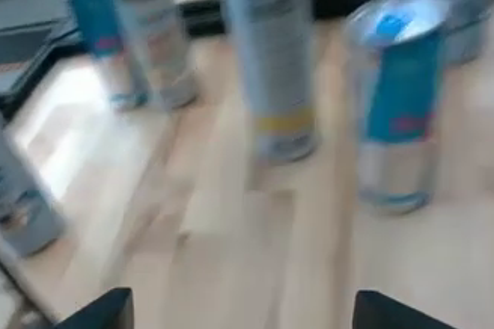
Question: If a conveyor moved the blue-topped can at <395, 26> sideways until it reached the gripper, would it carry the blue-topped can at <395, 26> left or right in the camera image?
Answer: Left.

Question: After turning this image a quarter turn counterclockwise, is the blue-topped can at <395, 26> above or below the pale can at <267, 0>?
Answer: Above.

